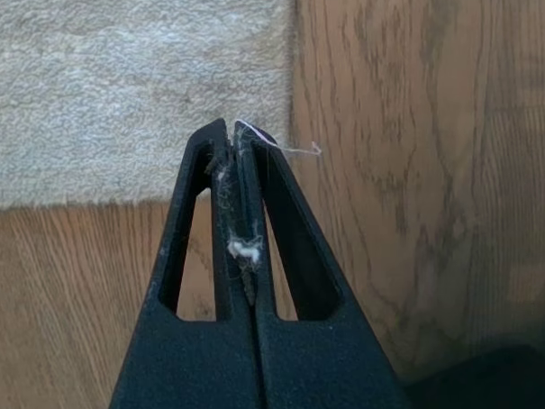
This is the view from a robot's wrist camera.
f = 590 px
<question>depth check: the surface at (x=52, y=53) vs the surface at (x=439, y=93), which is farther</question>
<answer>surface at (x=439, y=93)</answer>
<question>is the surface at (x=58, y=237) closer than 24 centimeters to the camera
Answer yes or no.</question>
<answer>no</answer>
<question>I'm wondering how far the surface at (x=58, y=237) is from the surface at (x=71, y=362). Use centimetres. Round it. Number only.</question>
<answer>14</answer>
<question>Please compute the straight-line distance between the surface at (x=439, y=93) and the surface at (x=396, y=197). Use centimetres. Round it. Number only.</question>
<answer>9</answer>
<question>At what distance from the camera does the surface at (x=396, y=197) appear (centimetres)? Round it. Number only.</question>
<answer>49</answer>
